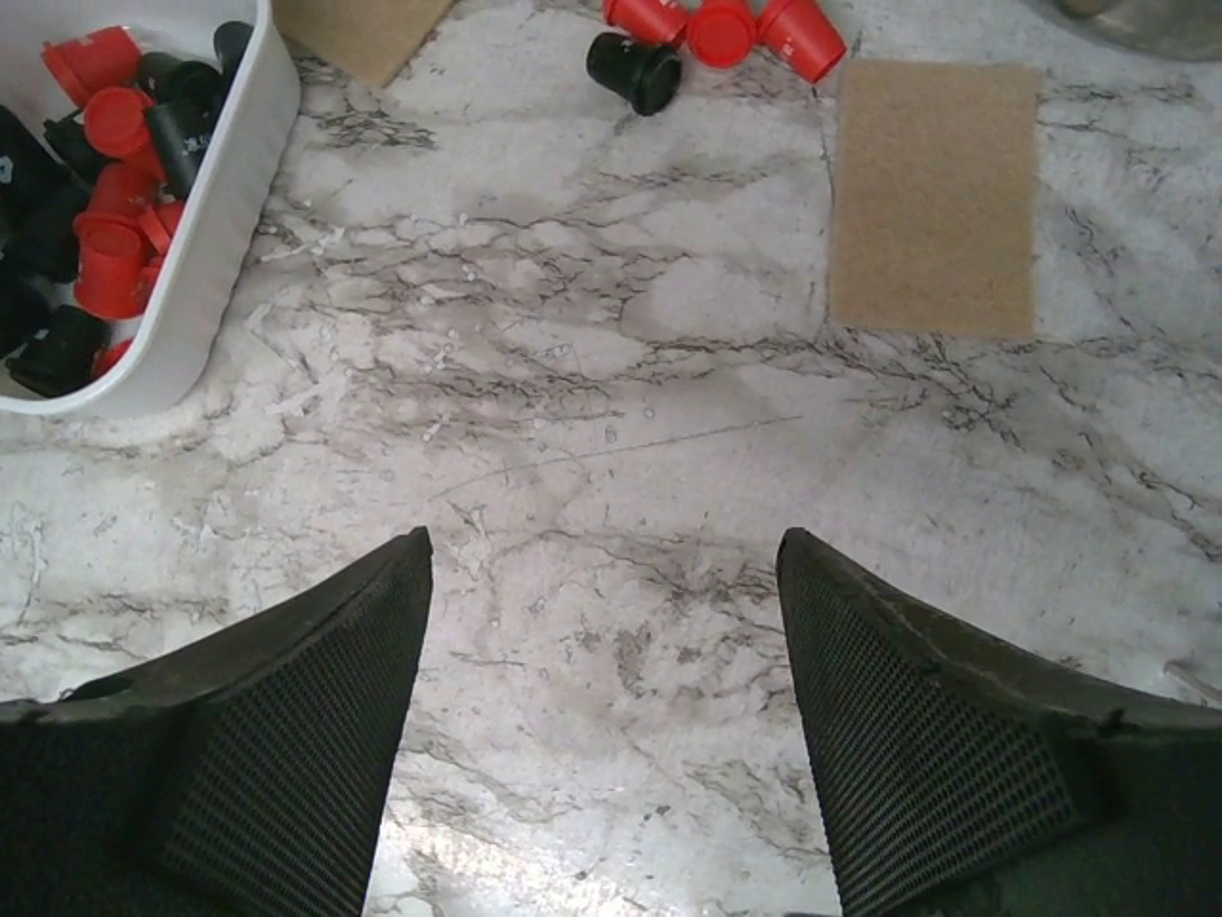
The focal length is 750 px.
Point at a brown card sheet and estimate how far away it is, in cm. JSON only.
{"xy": [936, 153], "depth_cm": 38.4}
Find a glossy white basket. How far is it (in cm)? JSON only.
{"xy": [163, 363], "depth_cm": 34.6}
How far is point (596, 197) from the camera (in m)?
0.396
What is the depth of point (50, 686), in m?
0.363
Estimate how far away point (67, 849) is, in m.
0.055
